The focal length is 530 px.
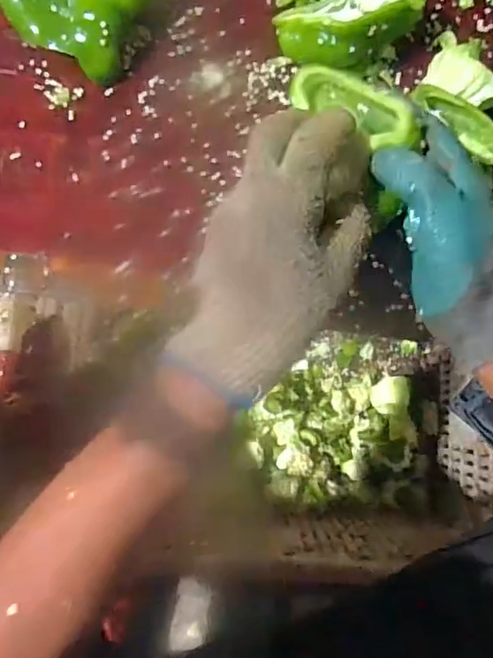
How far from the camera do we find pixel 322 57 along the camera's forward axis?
0.422 metres

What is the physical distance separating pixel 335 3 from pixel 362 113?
0.541ft

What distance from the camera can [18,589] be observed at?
253mm

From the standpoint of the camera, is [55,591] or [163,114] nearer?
[55,591]

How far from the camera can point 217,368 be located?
26.6 centimetres

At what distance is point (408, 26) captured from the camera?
413mm

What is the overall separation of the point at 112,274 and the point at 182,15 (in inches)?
9.10

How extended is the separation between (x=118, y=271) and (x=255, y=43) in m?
0.224

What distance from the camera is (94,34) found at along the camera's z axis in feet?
1.387

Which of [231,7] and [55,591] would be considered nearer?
[55,591]

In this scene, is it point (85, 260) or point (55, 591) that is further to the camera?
point (85, 260)

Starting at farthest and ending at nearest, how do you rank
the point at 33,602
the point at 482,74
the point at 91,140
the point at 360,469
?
the point at 360,469
the point at 91,140
the point at 482,74
the point at 33,602

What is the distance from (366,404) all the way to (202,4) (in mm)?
514

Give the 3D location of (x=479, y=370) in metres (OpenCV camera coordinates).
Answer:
(0.134, 0.024, 0.302)

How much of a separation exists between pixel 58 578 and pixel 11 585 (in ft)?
0.070

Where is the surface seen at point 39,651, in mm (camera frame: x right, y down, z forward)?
(-95, 149, 248)

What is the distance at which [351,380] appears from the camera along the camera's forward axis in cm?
74.8

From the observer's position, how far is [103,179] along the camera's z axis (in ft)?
1.446

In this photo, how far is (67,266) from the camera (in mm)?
437

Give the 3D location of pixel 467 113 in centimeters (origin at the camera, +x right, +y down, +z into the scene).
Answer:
(16.7, -16.2, 39.8)

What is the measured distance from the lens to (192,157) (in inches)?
17.33

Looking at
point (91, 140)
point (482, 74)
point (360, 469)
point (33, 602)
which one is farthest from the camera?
point (360, 469)

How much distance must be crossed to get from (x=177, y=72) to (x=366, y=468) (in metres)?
0.529
